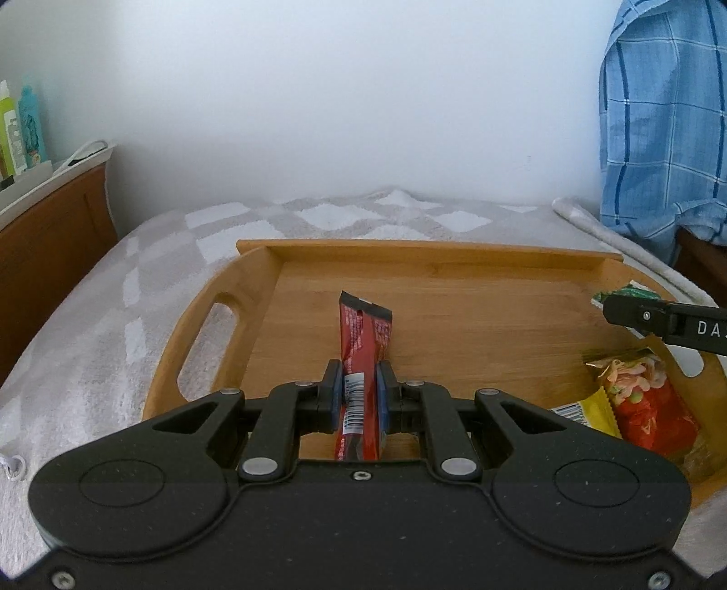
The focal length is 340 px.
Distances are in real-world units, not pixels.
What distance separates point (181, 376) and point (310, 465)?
13.2 cm

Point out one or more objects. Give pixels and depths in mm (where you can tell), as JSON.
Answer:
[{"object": "yellow packet", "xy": [591, 411], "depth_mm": 139}, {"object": "orange-red packet", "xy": [645, 400]}, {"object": "blue checked cloth", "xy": [664, 127]}, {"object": "blanket", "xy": [114, 327], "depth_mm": 232}, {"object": "long red snack packet", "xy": [364, 336], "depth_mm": 164}, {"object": "wooden tray", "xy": [455, 259], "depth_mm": 277}]

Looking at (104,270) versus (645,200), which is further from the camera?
(645,200)

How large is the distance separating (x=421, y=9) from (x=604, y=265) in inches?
15.87

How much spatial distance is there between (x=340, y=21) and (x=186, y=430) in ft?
1.62

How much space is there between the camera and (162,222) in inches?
17.32

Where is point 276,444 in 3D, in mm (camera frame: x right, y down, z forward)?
(-19, 35, 67)

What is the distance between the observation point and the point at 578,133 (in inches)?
17.03

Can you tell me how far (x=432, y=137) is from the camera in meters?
0.46

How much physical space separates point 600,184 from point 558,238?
0.23 meters

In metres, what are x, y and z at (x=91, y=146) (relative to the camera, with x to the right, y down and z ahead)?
(-0.449, -0.233, 0.391)

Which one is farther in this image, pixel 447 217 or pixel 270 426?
pixel 447 217

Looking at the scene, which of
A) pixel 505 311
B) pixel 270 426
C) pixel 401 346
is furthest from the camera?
pixel 505 311

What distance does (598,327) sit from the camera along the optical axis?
0.22 metres

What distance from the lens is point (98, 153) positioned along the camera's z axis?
14.99 inches

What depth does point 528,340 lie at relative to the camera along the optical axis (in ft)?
0.69

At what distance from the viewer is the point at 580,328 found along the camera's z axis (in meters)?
0.22

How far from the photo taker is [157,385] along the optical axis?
0.456 ft
